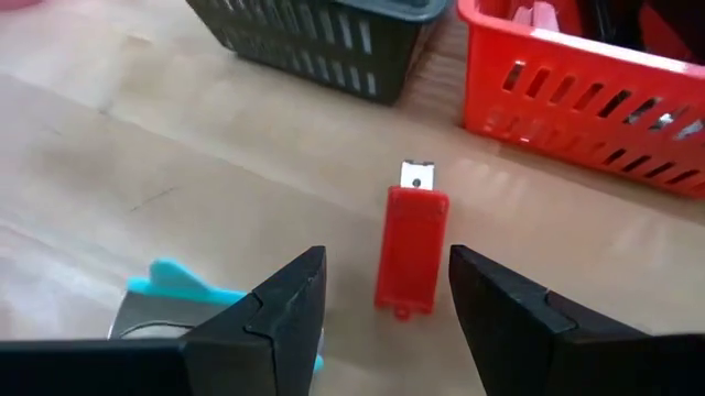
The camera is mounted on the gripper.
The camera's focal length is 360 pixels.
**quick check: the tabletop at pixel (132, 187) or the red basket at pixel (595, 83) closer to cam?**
the red basket

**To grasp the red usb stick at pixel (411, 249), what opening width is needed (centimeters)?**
1.6 centimeters

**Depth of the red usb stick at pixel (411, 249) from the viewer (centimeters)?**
9.9 centimeters

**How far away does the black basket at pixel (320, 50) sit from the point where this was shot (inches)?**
5.2 inches

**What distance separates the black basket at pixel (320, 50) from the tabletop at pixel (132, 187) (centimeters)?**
8.9 centimeters

